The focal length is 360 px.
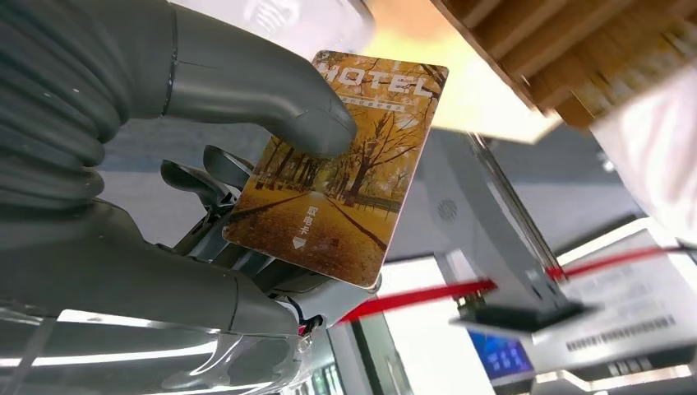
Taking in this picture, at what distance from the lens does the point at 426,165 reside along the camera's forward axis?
1536 millimetres

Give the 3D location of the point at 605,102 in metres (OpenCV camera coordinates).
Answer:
(0.147, -0.057, 0.200)

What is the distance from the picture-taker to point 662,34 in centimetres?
18.5

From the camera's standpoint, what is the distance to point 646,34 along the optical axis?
19.0 centimetres

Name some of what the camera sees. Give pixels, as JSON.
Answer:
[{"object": "hotel room key card", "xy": [341, 164]}]

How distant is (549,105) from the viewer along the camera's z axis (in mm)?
226

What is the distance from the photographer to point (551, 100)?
22.3 centimetres

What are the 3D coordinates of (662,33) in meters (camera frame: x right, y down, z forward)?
(0.166, -0.089, 0.185)

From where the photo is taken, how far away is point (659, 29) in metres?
0.186

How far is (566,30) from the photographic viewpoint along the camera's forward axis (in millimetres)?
188

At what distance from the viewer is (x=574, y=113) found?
227mm
